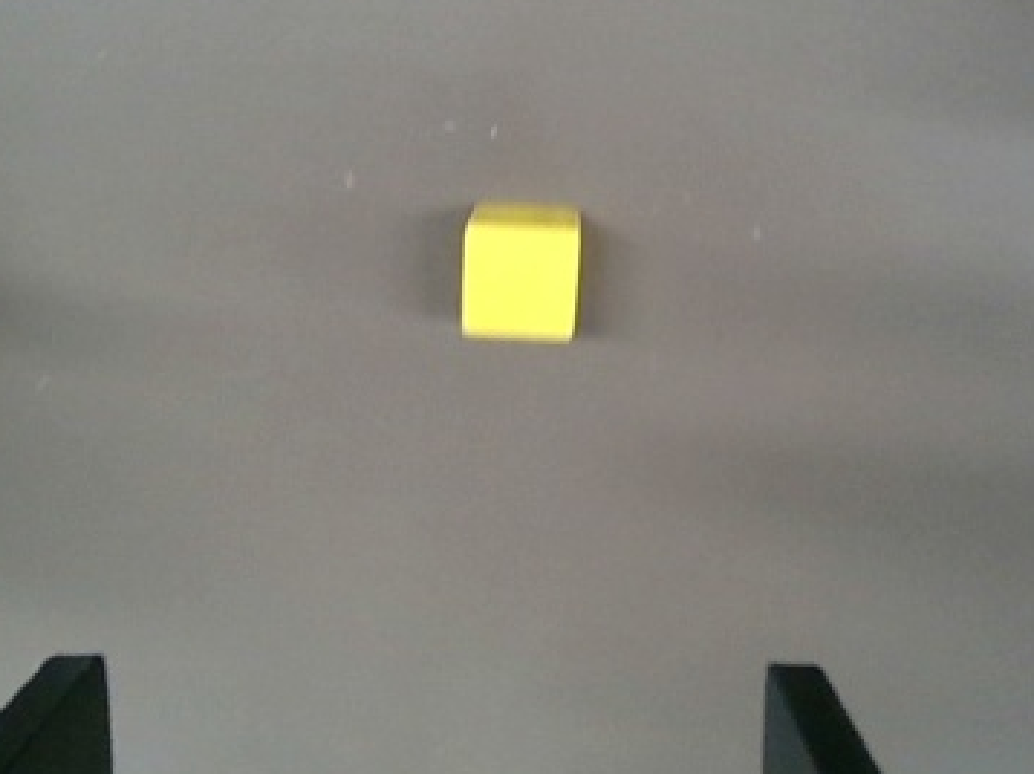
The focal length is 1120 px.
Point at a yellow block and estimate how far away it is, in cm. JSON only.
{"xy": [518, 244], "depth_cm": 48.1}
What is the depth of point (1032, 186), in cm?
51.2
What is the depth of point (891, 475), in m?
0.554
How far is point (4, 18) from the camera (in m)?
0.520
